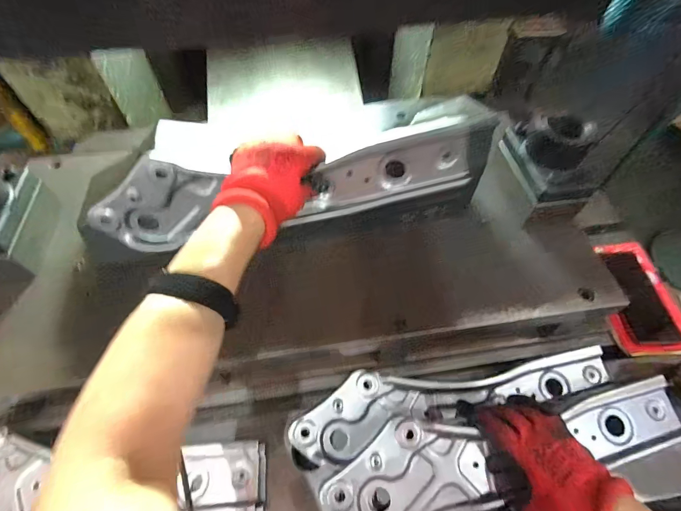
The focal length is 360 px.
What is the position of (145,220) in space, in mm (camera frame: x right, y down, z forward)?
(-238, -43, 437)

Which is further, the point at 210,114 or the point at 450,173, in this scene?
the point at 210,114

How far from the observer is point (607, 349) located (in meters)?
0.56

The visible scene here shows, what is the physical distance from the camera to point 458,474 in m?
0.41

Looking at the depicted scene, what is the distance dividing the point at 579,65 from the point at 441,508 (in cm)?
79.5

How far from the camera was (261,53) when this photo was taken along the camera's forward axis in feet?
3.77

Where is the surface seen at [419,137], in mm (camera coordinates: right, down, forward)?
(87, -130, 395)

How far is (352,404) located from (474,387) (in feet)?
0.55

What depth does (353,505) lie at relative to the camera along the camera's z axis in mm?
390

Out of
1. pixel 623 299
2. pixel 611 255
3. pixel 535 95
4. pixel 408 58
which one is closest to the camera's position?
pixel 623 299

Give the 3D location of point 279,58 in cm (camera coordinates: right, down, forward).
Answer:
(-19.3, -62.5, 113.7)

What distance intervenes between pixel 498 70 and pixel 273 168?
0.75 metres

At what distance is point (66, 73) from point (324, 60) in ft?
2.26

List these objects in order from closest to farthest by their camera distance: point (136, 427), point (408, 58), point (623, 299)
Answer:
point (136, 427) → point (623, 299) → point (408, 58)

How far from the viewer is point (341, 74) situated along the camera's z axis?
1.10 metres

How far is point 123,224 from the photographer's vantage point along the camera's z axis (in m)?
0.43

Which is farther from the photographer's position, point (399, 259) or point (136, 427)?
point (399, 259)

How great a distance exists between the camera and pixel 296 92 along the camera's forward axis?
3.564 feet

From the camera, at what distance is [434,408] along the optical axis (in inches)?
18.79

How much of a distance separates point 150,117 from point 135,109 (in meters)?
0.08

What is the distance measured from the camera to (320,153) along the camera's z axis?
0.38 meters

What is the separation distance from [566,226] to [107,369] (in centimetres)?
52.1
